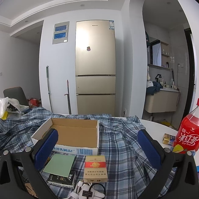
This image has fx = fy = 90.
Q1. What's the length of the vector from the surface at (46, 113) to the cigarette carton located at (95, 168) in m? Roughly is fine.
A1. about 0.5 meters

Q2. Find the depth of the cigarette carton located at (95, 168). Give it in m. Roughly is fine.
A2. about 0.2 meters

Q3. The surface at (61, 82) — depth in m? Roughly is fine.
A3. about 1.7 meters

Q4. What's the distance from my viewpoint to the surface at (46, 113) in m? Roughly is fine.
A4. about 0.5 meters

